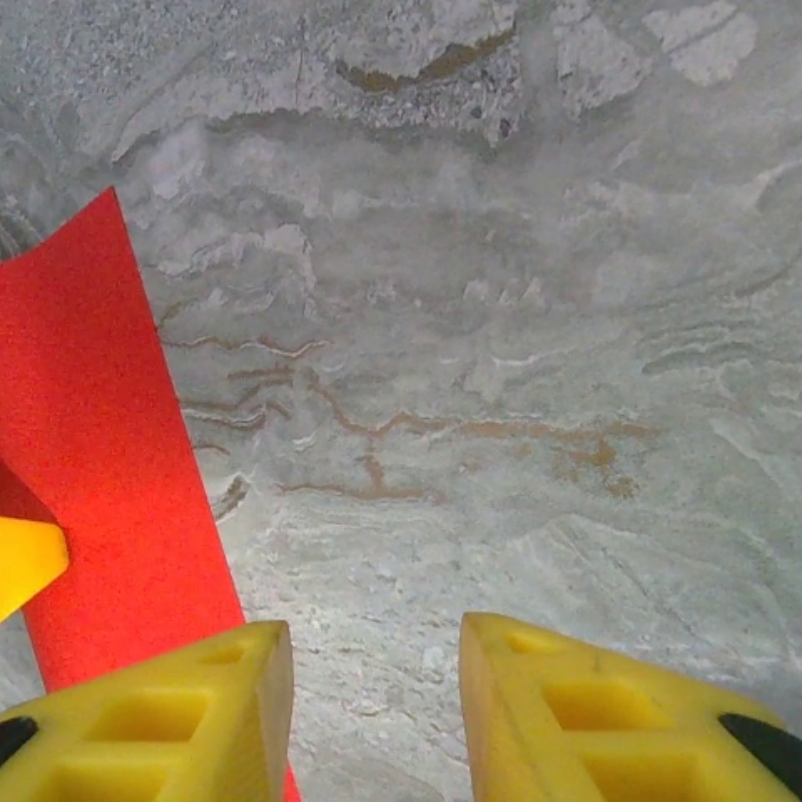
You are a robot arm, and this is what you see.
left/right shift for the thin red paper sheet near <60, 371> ... left: 4.0in
fingertip approach distance the thin red paper sheet near <60, 371> ... 5.0in
